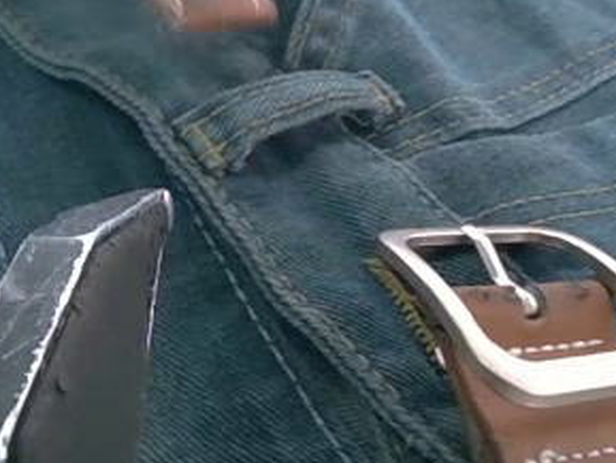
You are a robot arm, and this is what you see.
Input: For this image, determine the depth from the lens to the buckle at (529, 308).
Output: approximately 5.6in
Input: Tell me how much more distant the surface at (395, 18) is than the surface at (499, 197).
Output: approximately 1.1in
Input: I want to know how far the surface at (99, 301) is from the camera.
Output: approximately 3.2in
